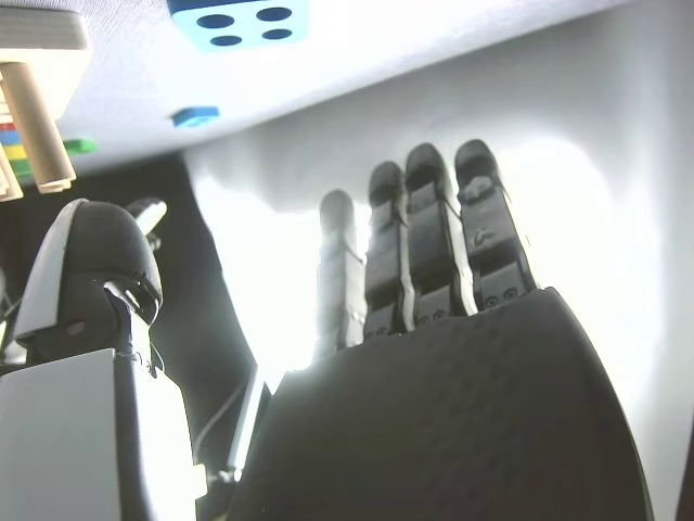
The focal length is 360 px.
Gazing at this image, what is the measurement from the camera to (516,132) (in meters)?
0.288

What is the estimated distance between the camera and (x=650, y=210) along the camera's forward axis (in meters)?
0.253

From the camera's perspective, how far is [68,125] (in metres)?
0.232

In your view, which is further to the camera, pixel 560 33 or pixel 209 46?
pixel 560 33

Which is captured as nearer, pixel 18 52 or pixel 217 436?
pixel 18 52

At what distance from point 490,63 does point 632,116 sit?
0.358 feet

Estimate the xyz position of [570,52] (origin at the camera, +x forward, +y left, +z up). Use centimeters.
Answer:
(24.8, -14.0, 15.8)

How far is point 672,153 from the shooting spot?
0.232 metres

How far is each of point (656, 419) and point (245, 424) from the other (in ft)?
1.905

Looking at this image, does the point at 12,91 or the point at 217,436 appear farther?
the point at 217,436

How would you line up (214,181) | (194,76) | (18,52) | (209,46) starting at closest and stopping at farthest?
1. (18,52)
2. (209,46)
3. (194,76)
4. (214,181)

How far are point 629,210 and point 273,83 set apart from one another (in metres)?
0.271

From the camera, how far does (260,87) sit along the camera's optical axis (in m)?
0.248

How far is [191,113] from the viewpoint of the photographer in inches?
10.47

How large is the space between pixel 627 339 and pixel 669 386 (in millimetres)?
49

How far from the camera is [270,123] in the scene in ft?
1.370

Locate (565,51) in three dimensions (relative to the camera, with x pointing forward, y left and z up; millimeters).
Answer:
(249, -137, 159)

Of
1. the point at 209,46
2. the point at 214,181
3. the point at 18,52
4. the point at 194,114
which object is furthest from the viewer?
the point at 214,181

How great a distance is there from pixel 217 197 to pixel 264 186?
0.110 meters

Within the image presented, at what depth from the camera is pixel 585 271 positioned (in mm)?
299

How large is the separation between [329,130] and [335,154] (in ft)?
0.081

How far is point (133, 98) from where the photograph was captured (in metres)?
0.205

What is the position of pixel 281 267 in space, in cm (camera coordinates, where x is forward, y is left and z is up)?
(51.3, 12.9, 1.4)
